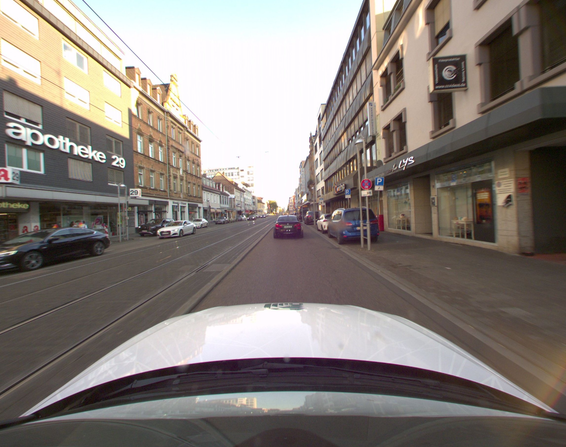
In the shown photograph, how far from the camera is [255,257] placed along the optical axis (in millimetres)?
8684

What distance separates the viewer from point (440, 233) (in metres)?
10.5

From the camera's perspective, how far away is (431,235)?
11.0 m

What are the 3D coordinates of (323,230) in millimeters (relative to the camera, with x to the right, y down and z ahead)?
(2969, 492, 17500)

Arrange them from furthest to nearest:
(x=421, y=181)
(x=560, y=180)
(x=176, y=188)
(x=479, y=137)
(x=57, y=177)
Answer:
1. (x=176, y=188)
2. (x=57, y=177)
3. (x=421, y=181)
4. (x=560, y=180)
5. (x=479, y=137)

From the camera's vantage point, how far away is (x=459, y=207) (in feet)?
32.5

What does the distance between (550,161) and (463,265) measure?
415 cm

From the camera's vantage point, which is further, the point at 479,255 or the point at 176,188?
the point at 176,188

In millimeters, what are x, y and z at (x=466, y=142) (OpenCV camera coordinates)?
(5127, -2226, 6620)

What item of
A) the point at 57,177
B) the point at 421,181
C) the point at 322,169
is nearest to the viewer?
the point at 421,181

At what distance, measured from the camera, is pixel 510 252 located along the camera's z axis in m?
7.20

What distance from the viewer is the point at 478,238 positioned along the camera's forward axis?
27.2ft

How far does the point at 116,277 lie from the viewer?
244 inches

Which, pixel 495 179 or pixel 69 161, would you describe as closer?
pixel 495 179

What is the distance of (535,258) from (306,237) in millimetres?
10028

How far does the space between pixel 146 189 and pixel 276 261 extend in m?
26.4

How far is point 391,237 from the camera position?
1243 centimetres

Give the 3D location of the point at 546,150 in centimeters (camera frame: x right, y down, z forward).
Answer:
(756, -207, 685)

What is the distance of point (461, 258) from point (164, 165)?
34.3 metres

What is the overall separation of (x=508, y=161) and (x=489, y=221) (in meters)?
1.95

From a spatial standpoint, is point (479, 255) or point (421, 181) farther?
point (421, 181)

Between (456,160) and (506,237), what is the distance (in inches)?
129

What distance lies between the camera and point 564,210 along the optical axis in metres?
6.94
